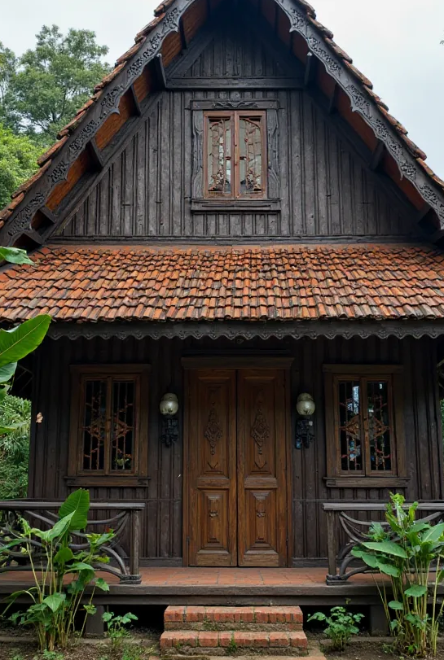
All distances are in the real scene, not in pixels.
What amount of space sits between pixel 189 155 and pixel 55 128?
2536 cm

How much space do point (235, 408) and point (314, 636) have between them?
9.15 ft

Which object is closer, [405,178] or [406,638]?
[406,638]

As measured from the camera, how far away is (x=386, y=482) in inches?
335

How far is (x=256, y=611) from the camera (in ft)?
22.4

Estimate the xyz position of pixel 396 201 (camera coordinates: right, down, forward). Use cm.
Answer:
(236, -174, 928)

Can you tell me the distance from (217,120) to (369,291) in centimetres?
367

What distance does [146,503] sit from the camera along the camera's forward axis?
28.3 feet

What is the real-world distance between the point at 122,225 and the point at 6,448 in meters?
10.2

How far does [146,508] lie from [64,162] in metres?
4.36

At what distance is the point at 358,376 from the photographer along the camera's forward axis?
8.77 meters

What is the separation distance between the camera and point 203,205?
9.42 m

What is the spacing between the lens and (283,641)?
6477 millimetres

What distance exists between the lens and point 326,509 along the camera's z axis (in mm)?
7193

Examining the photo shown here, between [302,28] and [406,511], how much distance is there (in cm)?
596

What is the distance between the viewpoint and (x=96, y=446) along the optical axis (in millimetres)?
8833

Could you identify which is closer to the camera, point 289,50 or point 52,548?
point 52,548

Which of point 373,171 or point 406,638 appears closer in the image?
point 406,638

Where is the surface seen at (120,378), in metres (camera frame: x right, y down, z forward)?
(-1.28, 0.61, 8.87)

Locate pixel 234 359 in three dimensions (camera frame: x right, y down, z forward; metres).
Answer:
(0.16, 0.37, 8.76)

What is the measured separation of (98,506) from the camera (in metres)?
7.46
